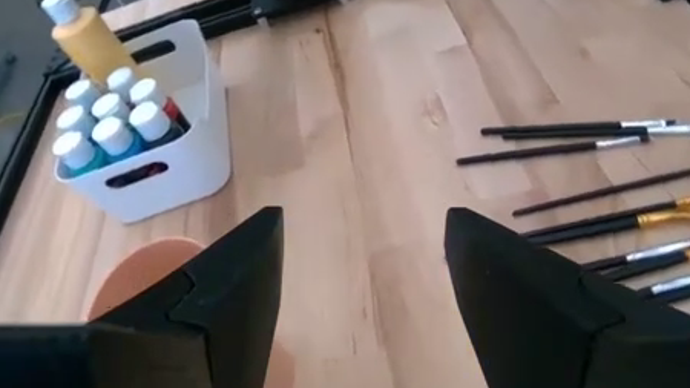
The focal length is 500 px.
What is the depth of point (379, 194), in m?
0.415
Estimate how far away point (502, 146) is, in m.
0.409
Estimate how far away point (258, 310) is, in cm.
8.2
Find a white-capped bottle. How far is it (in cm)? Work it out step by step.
Pixel: (78, 155)
Opposite edges: (66, 133), (88, 170)
Span in pixels = √((88 − 66)² + (170 − 133)²) = 43 px
Physical span ≈ 3.6 cm
Depth = focal length × physical span ÷ span in pixels = 500 × 3.6 ÷ 43 = 41.9 cm
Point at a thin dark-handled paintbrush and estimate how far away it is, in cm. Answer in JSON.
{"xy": [672, 175], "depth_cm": 34.6}
